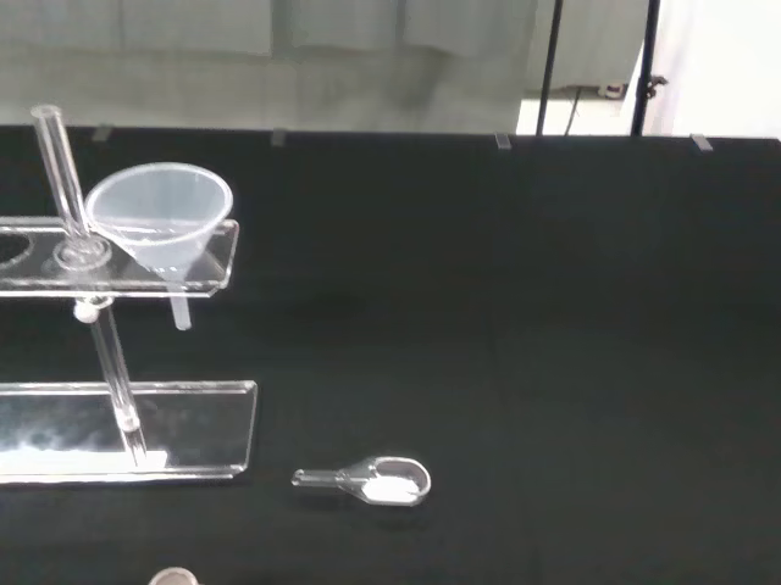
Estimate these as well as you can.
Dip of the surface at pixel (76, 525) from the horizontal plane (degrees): 0 deg
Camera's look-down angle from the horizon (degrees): 39 deg
